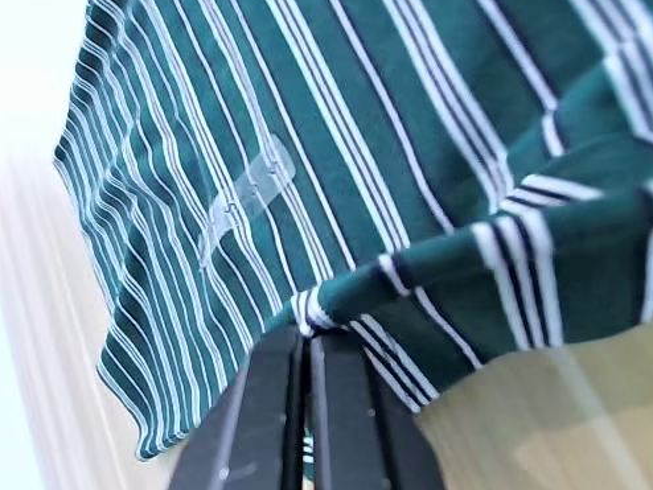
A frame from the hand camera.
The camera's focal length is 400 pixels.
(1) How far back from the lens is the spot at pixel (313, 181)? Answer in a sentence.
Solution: The spot at pixel (313, 181) has a depth from the camera of 139 mm.
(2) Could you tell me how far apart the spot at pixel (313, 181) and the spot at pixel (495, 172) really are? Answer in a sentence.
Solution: A straight line from the spot at pixel (313, 181) to the spot at pixel (495, 172) would be 57 mm long.
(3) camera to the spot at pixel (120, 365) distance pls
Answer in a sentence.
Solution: In camera coordinates, the spot at pixel (120, 365) has a depth of 269 mm.
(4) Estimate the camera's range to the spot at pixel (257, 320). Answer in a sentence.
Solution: The camera's distance to the spot at pixel (257, 320) comes out to 167 mm.
